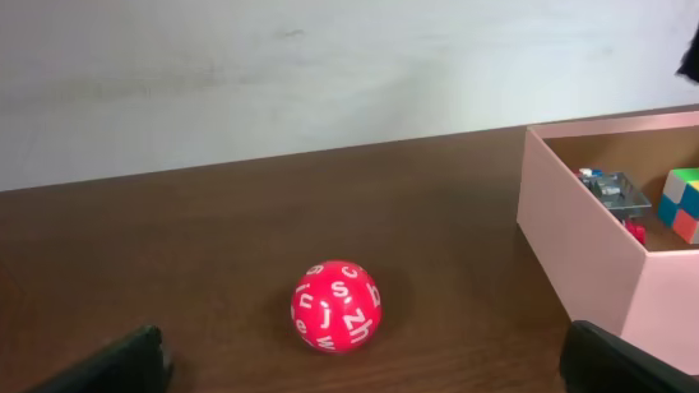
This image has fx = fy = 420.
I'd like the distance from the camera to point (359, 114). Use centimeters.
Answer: 61.2
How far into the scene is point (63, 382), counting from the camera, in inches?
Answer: 2.7
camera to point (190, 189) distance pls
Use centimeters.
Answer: 57.1
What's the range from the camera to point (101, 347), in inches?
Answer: 13.3
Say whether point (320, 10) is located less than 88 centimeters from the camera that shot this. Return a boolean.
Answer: True
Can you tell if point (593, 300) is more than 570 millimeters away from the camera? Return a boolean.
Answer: False
